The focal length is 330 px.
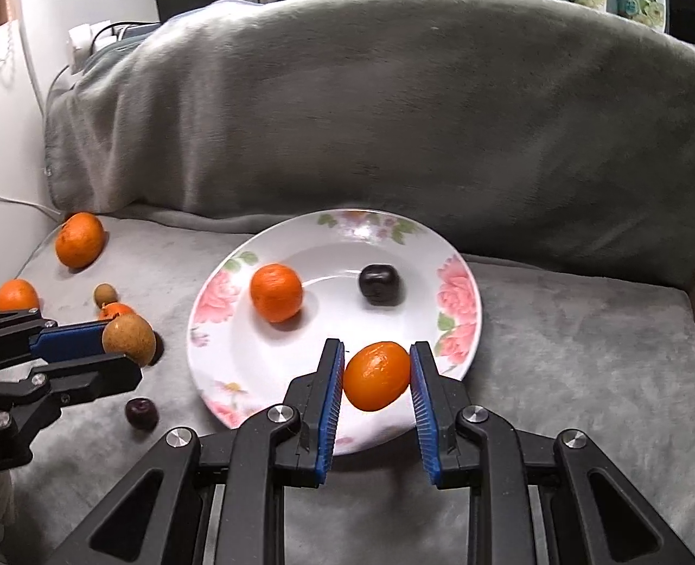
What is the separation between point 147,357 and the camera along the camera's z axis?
0.426ft

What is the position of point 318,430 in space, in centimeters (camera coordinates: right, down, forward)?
(-0.8, 3.7, 7.7)

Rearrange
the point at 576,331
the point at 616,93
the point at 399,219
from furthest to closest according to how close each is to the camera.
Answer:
the point at 399,219 > the point at 576,331 > the point at 616,93

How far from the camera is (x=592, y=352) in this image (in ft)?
0.549

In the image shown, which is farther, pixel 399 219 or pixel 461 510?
pixel 399 219

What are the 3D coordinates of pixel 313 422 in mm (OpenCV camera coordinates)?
(-9, 35, 79)

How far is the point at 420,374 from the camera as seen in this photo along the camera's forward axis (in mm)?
100

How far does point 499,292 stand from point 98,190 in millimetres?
487

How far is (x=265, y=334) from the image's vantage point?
8.56 inches

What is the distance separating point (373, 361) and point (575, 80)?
7.26 inches

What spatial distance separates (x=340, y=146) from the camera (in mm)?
220

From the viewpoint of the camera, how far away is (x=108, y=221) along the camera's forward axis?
0.376 meters

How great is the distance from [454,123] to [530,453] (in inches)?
7.20

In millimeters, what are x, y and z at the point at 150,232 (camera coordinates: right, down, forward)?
(-228, -54, 334)

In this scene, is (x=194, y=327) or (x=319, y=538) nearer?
(x=319, y=538)

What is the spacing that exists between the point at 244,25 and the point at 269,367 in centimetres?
23.0

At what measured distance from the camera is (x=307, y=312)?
0.225 meters

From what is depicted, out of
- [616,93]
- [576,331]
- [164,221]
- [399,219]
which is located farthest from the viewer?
[164,221]

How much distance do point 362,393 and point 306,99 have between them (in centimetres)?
18.5

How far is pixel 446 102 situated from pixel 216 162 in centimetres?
19.3

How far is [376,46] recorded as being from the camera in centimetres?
16.1

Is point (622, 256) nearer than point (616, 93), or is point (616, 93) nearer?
point (616, 93)

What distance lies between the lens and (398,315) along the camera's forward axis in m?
0.211
